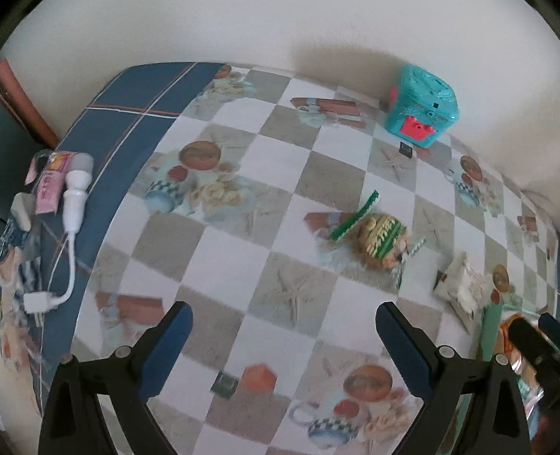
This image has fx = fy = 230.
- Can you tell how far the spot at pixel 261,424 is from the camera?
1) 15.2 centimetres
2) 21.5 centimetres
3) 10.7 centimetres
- 1
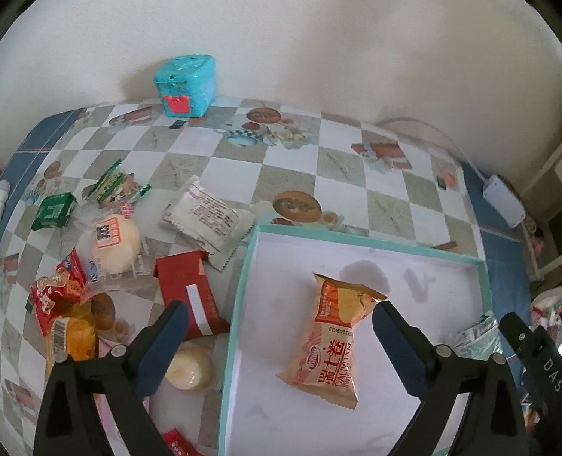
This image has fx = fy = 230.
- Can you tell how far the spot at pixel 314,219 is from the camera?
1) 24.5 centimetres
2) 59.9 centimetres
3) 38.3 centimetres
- 1
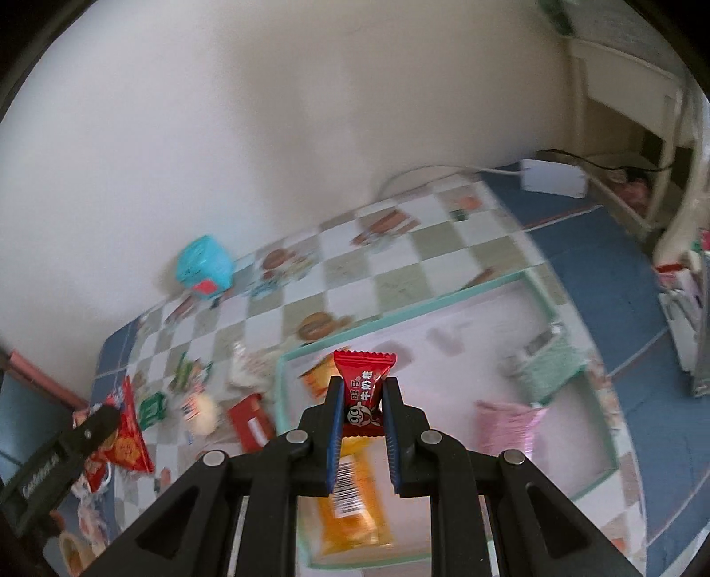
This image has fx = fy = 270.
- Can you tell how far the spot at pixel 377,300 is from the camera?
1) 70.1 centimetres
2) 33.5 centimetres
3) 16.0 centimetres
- 2
